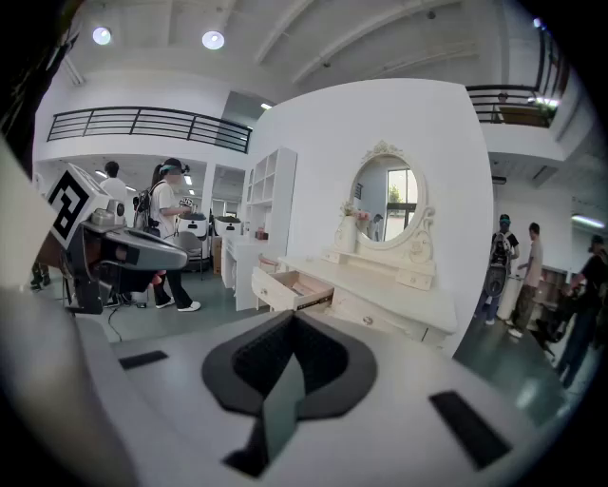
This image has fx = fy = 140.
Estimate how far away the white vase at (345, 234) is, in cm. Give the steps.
Actual span: about 23.7 cm
Edges: (344, 251), (347, 216)
Apparent span = sqrt((347 - 344)^2 + (251 - 216)^2) = 35 px
Depth = focal length * actual span / apparent span = 140 * 23.7 / 35 = 94.8 cm
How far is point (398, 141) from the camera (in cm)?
69.8
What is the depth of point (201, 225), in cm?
232.6
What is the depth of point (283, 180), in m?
1.56
